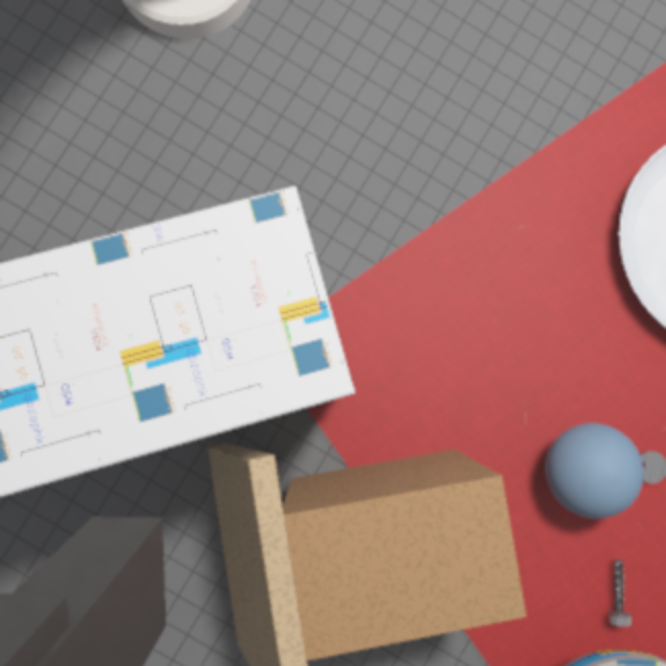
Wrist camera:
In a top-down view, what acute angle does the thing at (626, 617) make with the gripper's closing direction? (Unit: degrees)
90

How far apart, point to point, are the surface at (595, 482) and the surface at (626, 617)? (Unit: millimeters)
105

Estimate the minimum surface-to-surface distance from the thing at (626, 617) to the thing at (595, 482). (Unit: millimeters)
38

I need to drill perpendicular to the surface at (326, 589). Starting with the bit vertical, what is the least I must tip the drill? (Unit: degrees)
0

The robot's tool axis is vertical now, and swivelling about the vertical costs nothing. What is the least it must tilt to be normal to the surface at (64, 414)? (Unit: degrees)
0

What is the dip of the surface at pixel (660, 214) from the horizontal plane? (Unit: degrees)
0

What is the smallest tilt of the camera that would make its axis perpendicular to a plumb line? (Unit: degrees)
86

